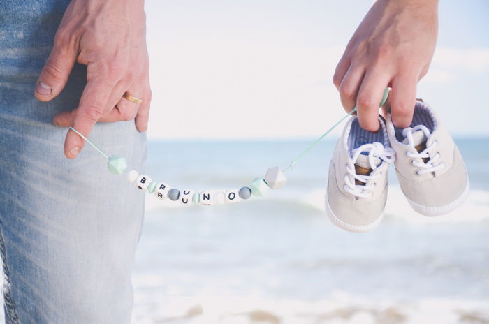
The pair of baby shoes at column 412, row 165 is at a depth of 64.8 cm.
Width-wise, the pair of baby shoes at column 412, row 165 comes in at 12.6 cm.
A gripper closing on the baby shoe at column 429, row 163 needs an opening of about 6.0 cm.
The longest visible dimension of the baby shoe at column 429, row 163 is 10.5 cm.
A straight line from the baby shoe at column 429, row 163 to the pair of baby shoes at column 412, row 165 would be 1.5 cm long.
